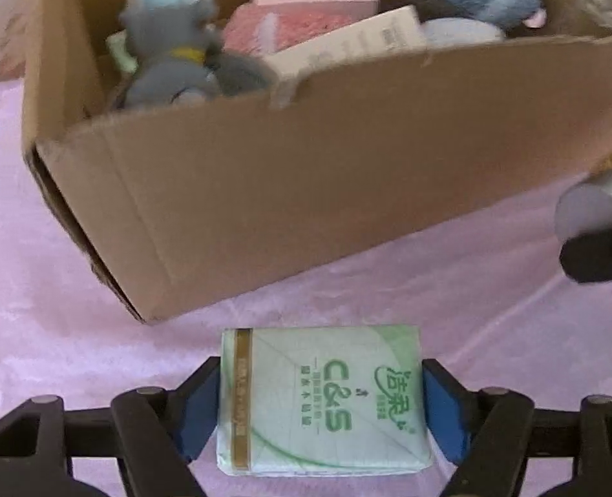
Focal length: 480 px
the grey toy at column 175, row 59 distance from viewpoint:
18 cm
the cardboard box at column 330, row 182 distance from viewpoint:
15 cm
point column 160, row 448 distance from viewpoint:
8 cm
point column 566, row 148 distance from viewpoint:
20 cm
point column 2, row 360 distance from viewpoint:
18 cm
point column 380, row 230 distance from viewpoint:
19 cm
